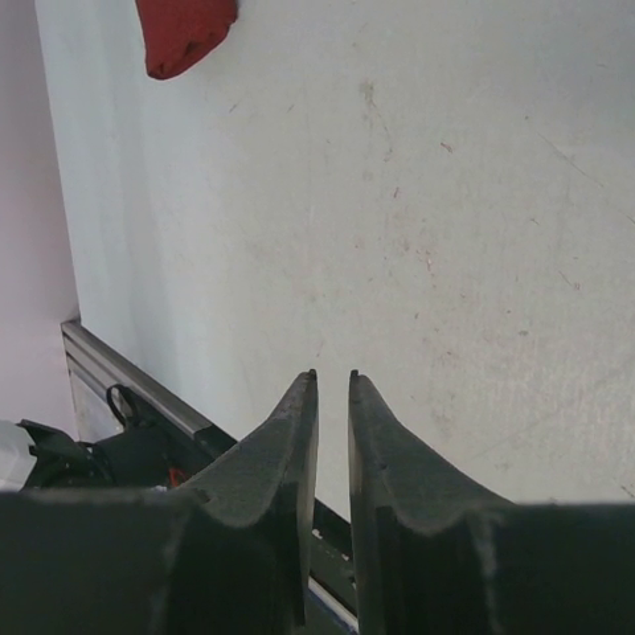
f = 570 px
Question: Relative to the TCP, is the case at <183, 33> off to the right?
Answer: No

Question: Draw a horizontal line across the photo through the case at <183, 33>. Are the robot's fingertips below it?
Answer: Yes

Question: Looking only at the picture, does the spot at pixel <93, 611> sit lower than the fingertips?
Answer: Yes

